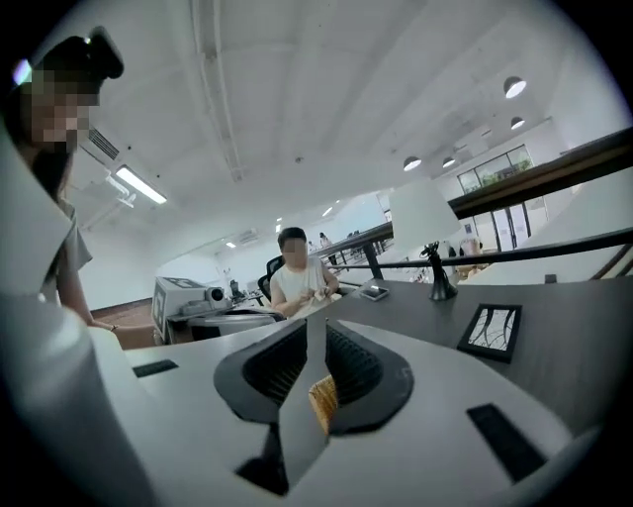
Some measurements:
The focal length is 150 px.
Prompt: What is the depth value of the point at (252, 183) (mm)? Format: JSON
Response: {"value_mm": 3317}

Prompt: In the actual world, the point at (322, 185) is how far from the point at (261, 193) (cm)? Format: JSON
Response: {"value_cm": 157.1}

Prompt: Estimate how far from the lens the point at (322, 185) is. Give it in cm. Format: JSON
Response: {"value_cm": 375.5}

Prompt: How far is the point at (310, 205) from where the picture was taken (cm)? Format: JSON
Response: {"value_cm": 375.3}

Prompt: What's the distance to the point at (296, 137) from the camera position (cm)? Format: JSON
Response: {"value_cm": 278.8}

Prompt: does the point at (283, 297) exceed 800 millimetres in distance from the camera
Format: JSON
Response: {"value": true}

